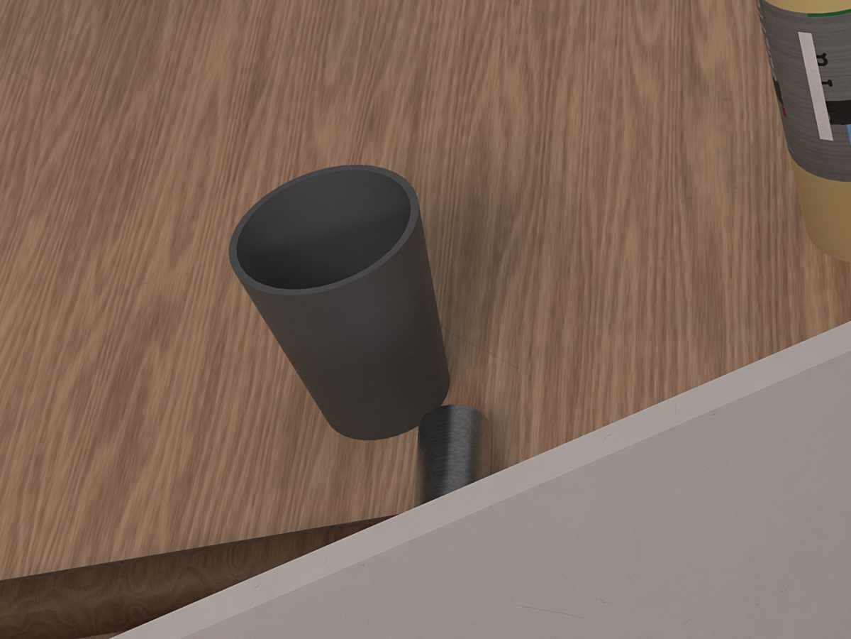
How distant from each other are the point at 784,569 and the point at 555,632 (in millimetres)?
74

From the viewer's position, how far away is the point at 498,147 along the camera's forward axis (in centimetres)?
102.3

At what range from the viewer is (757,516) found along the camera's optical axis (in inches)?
28.60

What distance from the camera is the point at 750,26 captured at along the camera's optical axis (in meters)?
1.038

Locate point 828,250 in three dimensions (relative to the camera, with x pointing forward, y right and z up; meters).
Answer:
(0.914, 0.151, 0.026)

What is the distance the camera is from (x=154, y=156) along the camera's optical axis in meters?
1.086

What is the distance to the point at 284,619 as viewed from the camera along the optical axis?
0.693 m

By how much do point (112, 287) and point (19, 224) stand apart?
0.077 meters

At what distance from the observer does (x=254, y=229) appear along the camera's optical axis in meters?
0.892

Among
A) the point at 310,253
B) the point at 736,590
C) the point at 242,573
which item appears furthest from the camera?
the point at 310,253

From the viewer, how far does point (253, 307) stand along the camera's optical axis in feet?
3.235

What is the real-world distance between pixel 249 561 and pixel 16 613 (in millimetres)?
87

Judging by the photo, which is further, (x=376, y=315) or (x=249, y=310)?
(x=249, y=310)

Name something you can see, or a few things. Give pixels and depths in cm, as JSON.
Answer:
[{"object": "cup", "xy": [357, 320], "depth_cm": 85.9}]

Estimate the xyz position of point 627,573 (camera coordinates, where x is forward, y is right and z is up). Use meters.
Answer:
(0.724, 0.060, -0.075)

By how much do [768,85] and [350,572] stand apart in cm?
39.1

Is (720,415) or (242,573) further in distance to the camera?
(242,573)

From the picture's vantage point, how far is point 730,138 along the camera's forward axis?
3.232 ft
